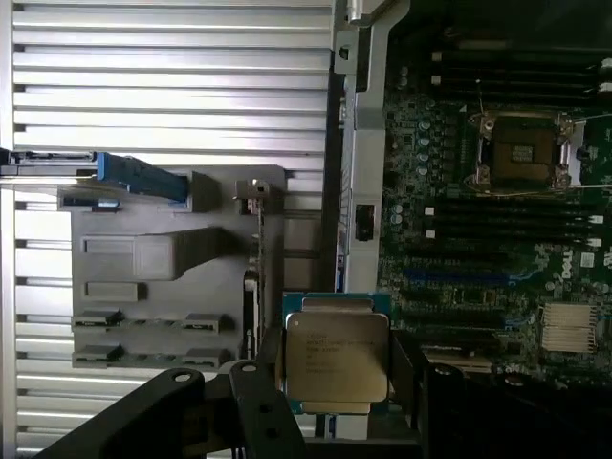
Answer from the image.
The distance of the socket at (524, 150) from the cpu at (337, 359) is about 30.3 cm.
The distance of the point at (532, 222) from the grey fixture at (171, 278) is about 31.7 cm.
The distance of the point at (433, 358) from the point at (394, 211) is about 14.5 cm.
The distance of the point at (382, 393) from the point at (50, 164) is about 22.5 cm.
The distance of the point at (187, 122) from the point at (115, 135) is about 7.6 cm.
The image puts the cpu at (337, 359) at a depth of 14.4 cm.
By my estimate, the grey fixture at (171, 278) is 23.6 cm from the camera.
